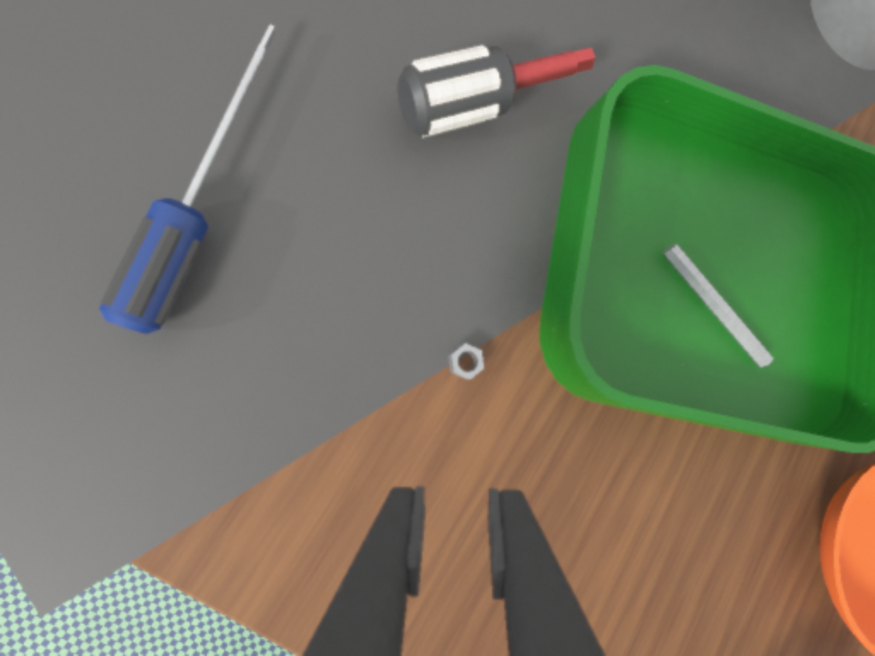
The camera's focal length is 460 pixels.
[INFO] TCP lateral offset to the driver bit at pixel (x=716, y=304): 5 in to the right
[INFO] the screwdriver at pixel (x=168, y=238) lateral offset from the gripper axis: 4 in to the left
[INFO] the screwdriver at pixel (x=168, y=238) depth from viewpoint: 6 in
